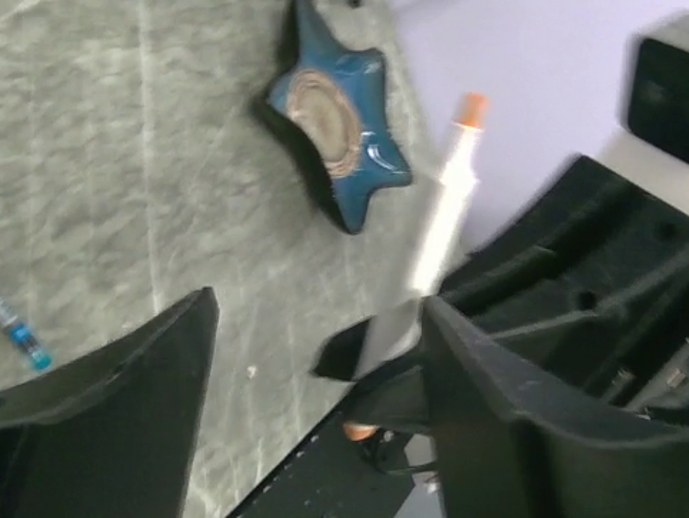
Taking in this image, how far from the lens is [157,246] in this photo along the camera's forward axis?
36.6 centimetres

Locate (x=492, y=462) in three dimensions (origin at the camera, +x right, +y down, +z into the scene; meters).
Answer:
(0.020, 0.028, 0.077)

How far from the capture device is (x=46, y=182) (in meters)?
0.312

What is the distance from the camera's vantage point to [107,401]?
0.081 meters

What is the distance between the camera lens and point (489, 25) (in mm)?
694

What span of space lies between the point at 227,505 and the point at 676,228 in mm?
328

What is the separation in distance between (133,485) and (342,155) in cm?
47.3

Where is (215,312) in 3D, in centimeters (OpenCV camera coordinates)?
(-3.4, 1.4, 14.8)

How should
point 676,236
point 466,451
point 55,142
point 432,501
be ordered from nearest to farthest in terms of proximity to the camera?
point 466,451
point 676,236
point 55,142
point 432,501

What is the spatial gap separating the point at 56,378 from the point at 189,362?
0.038m

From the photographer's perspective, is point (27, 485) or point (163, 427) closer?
point (27, 485)

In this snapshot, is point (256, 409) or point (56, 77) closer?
point (56, 77)

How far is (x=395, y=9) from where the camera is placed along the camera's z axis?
74.7 cm

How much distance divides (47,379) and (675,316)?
183mm

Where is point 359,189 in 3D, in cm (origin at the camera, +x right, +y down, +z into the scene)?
(1.4, -6.5, 52.3)

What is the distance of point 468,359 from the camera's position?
0.098 metres

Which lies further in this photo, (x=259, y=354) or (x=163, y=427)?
(x=259, y=354)

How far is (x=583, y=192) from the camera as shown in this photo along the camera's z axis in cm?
19.1

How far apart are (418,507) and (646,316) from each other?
450 millimetres

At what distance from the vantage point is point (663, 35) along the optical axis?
18.2 centimetres

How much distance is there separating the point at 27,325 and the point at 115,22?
207 millimetres

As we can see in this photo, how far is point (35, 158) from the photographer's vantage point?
30.9 cm

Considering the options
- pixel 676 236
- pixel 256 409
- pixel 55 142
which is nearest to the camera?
pixel 676 236
